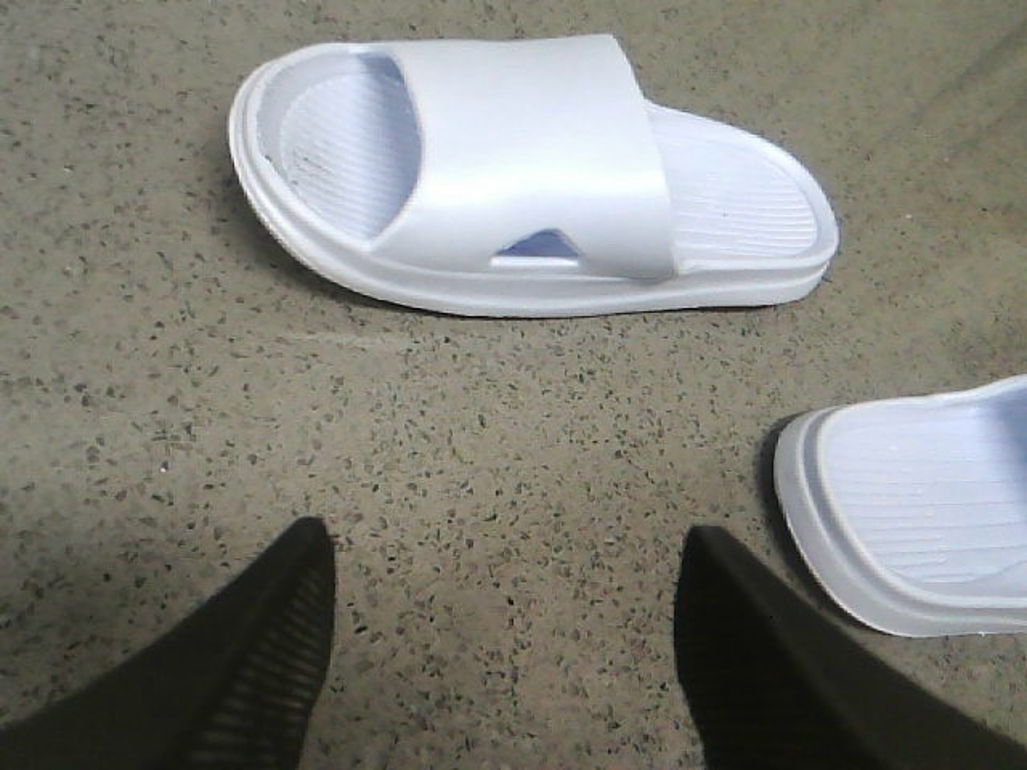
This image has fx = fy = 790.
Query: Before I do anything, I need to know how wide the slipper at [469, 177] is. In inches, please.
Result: 3.5
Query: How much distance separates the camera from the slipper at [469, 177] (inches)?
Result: 8.8
